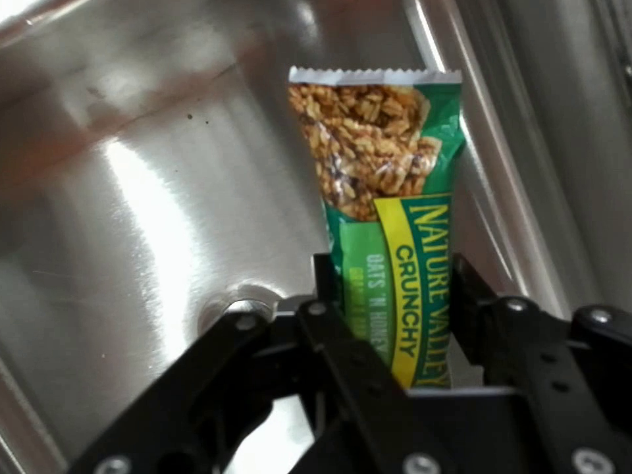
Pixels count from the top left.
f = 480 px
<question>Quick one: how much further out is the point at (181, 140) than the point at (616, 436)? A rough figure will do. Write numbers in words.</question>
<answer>two hundred millimetres</answer>
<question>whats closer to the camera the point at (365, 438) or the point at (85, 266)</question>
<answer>the point at (365, 438)</answer>
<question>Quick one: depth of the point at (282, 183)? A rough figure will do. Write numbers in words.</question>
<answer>two hundred eighty-two millimetres</answer>
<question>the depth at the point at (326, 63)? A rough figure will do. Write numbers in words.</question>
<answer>two hundred sixty-four millimetres</answer>
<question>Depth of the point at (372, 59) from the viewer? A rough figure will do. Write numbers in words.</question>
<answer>two hundred sixty-four millimetres</answer>
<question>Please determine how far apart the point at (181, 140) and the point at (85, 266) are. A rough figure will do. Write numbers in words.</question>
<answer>one hundred two millimetres</answer>
